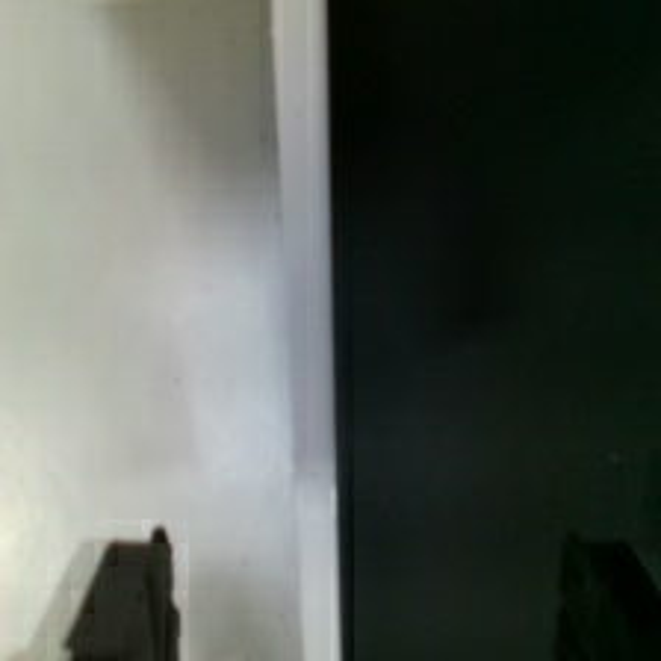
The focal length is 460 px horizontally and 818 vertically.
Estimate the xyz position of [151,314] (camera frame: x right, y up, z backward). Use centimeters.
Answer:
(-3.5, 0.1, -8.8)

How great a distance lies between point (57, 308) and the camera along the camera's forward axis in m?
0.085

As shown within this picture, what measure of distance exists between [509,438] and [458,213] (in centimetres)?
3.0

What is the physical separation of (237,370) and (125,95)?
3.4 centimetres

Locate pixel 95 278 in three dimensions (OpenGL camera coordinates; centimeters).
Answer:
(-4.3, 0.5, -8.5)

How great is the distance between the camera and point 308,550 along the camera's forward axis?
8.2cm

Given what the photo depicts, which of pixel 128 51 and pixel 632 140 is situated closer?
pixel 128 51

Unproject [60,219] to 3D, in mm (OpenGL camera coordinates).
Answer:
(-48, 10, -82)

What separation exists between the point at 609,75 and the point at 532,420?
0.045 m

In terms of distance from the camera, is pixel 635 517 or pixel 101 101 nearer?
pixel 101 101

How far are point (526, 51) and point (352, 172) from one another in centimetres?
3.6

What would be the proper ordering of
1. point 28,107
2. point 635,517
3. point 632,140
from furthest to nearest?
1. point 635,517
2. point 632,140
3. point 28,107

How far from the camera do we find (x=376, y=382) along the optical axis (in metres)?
0.101

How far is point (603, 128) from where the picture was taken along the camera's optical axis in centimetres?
9.7

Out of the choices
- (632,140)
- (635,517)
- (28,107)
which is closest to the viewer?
(28,107)

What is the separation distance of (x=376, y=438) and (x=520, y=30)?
0.054m

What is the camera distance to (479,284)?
0.100 meters

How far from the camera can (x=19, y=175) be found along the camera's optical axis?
0.079 metres

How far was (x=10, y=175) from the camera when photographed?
7.9cm

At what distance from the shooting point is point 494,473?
98 mm

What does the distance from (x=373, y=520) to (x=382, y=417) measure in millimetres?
13

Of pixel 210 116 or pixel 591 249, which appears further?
pixel 591 249

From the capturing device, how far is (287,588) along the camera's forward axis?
0.354 feet
